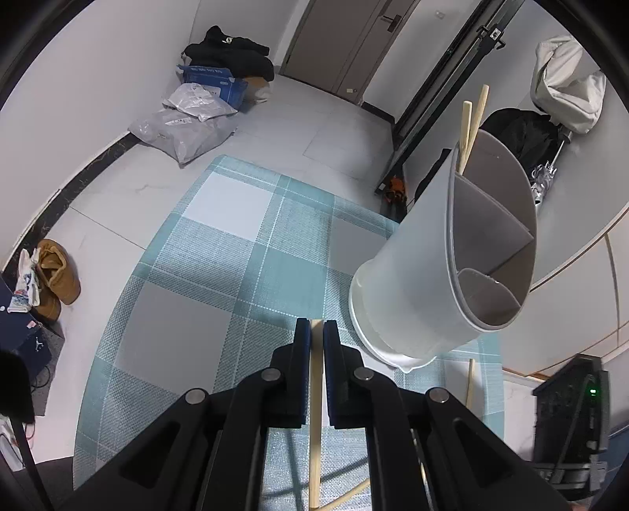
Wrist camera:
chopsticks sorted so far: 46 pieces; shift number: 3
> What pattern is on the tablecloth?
Blue-green and grey checks
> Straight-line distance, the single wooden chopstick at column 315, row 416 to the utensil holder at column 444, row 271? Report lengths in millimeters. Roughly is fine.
103 mm.
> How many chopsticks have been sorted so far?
So far, 46 pieces have been sorted.
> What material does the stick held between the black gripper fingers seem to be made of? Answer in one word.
Wood
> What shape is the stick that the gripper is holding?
Long, thin and straight
